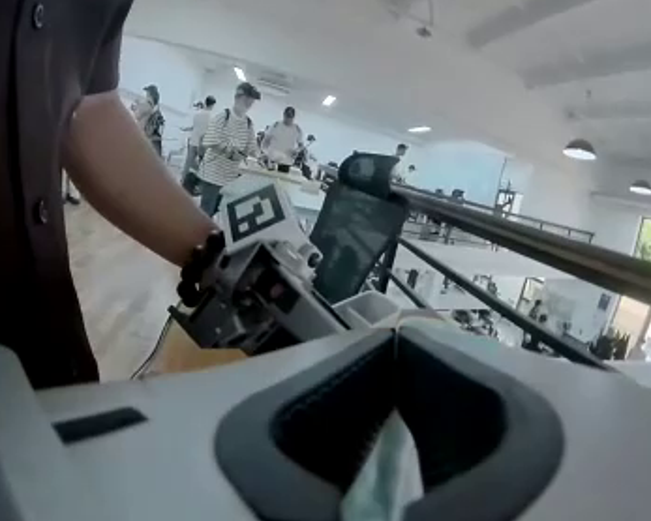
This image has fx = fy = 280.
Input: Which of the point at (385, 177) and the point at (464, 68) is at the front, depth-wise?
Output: point at (385, 177)
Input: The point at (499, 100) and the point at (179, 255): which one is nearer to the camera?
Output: point at (179, 255)
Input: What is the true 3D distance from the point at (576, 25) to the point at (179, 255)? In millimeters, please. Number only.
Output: 4749
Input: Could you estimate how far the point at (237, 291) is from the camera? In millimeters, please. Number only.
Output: 245
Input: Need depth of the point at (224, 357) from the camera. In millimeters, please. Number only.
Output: 430
